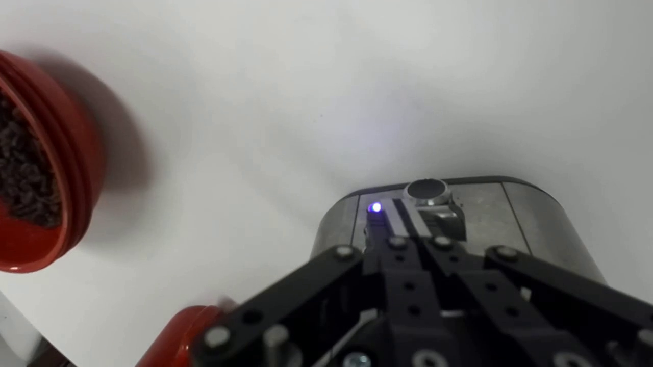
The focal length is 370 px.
<question>Need depth of the surface at (149,338) from the camera. Roughly is fine.</question>
<answer>383 millimetres</answer>
<question>Find the lit blue-purple light. Give the pixel, then the depth in mm.</question>
<answer>(375,207), 172 millimetres</answer>
<question>Where in the image do you see the round knob, and how far from the camera (in mm)?</question>
<answer>(427,190), 189 millimetres</answer>
